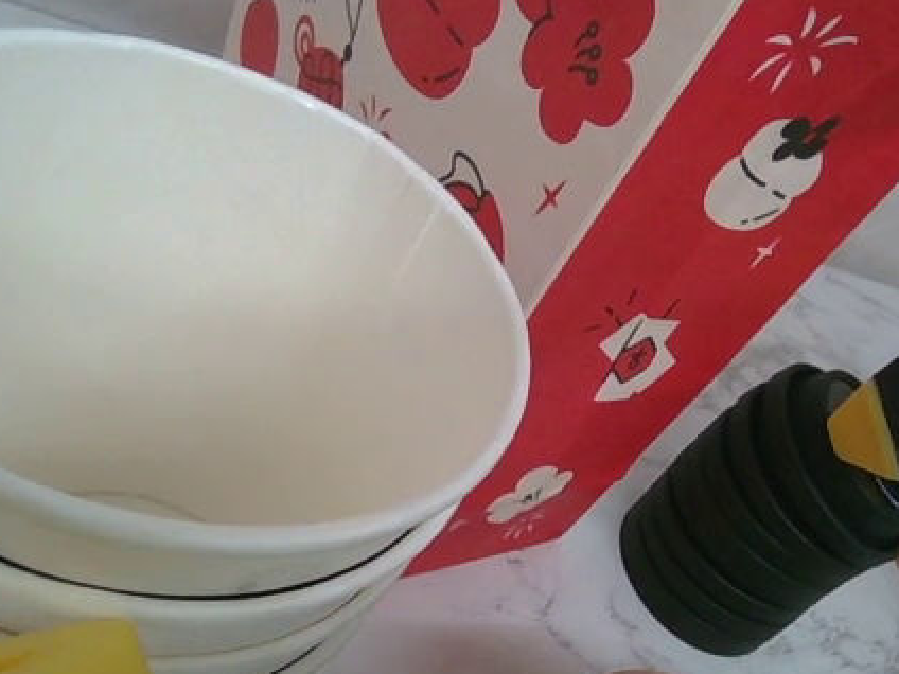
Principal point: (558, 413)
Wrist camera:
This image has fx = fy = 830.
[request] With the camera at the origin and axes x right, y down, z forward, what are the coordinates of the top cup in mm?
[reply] [-68, -13, 159]
